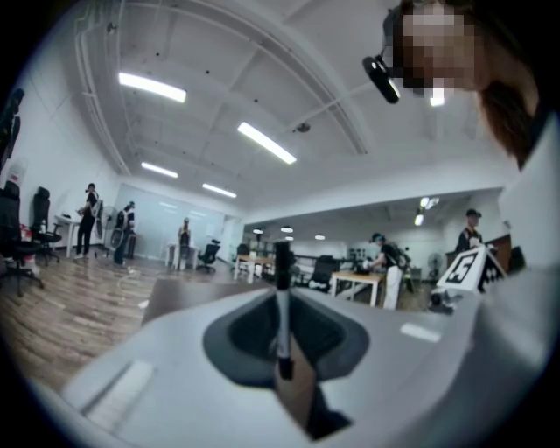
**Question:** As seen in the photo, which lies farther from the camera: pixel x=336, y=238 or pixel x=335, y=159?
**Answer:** Pixel x=336, y=238.

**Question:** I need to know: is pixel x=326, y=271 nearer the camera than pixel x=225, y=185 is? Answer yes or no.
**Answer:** Yes.

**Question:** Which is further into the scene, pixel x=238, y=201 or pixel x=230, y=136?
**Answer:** Pixel x=238, y=201.

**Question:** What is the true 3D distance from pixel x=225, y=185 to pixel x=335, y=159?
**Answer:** Roughly 14.4 feet.

